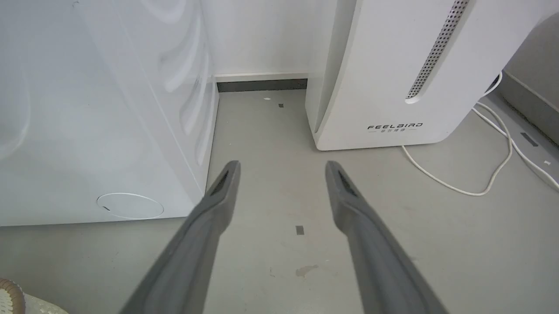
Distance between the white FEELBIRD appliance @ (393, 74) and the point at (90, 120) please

Straight line: 491 millimetres.

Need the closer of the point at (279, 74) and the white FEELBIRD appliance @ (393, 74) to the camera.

Closer: the white FEELBIRD appliance @ (393, 74)

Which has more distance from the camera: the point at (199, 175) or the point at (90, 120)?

The point at (199, 175), by depth.

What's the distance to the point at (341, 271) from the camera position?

It's 423 millimetres away.

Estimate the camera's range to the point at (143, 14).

274 millimetres, roughly.

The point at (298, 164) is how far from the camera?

I'd estimate 598 millimetres.

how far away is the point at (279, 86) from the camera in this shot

Roughly 819 millimetres from the viewpoint.

